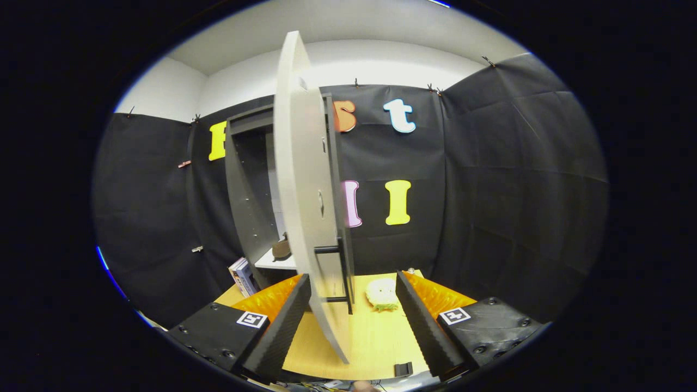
Let me check the distance from the dark cabinet seen at (x=248, y=190) to the spot at pixel (x=378, y=246). approximately 83.9 cm
Who is nearer to the camera, the shoe seen at (x=281, y=248) or the spot at pixel (x=447, y=123)? the shoe seen at (x=281, y=248)
Depth to the spot at pixel (x=423, y=199), please. approximately 104.1 cm
Which is farther out, the dark cabinet seen at (x=248, y=190) or the spot at pixel (x=378, y=246)? the spot at pixel (x=378, y=246)
Work out how far the spot at pixel (x=264, y=250) is from the camera's viewpoint. approximately 67.7 cm
Along the viewing direction, how far away is the spot at pixel (x=232, y=229)? approximately 93.9 cm
